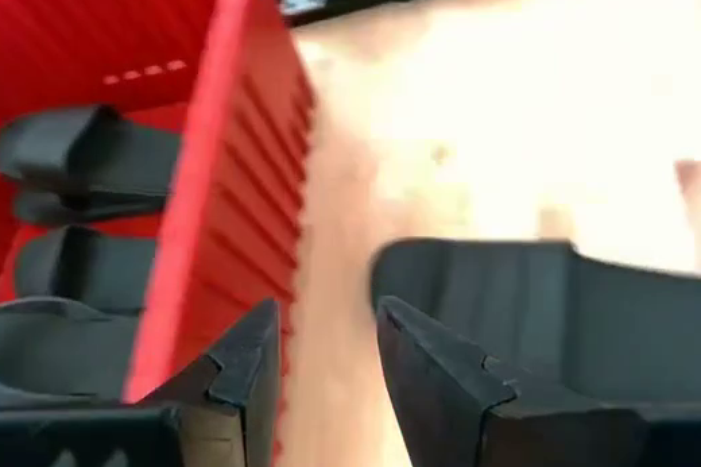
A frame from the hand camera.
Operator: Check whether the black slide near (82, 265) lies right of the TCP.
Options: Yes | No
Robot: No
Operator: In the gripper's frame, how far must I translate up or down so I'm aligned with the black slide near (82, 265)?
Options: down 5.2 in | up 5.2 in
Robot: down 5.2 in
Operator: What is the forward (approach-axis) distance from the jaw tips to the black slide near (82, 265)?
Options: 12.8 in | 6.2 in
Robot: 12.8 in
